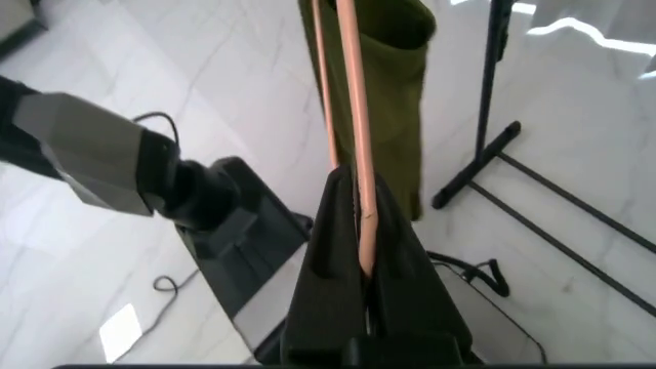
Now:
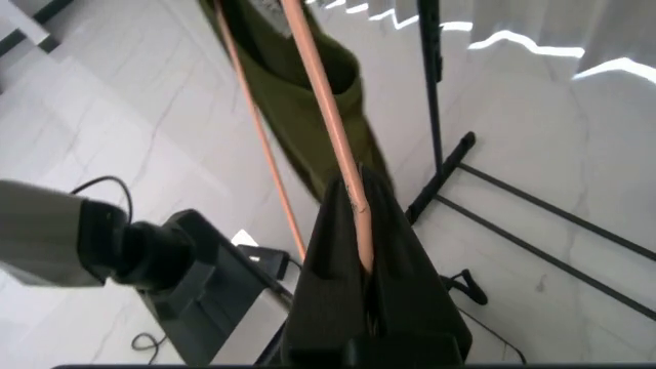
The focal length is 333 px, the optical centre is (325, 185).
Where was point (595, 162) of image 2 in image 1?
[649, 169]
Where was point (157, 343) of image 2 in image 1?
[177, 287]
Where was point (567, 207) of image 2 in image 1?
[609, 212]
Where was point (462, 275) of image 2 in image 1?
[489, 264]
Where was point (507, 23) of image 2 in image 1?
[575, 10]
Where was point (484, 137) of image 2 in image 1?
[529, 129]
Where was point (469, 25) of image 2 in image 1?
[533, 8]
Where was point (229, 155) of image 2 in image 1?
[263, 116]
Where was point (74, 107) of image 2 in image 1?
[115, 51]
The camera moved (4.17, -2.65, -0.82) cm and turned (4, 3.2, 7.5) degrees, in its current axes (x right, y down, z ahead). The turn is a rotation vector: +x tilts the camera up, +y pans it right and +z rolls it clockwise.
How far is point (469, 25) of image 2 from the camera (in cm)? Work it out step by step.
In image 1: (533, 8)
Lens distortion: small
With the camera's turn undone = (533, 8) rotated by (-4, -3.2, -7.5) degrees = (480, 19)
Shift in x = 480 - 469 = 11 px
Pixels from centre = 480 - 325 = 155 px
Depth = (focal length · move right - pixels from centre · move ahead) / shift = (333 · 4.17 - 155 · (-0.82)) / 11 = (1388.61 - (-127.1)) / 11 = 1515.71 / 11 = 137.8 cm
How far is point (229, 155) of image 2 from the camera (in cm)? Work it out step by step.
In image 1: (263, 116)
Lens distortion: small
With the camera's turn undone = (263, 116) rotated by (-4, -3.2, -7.5) degrees = (237, 149)
Shift in x = 237 - 229 = 8 px, too small to triangulate
Depth by eye ≈ 149.6 cm
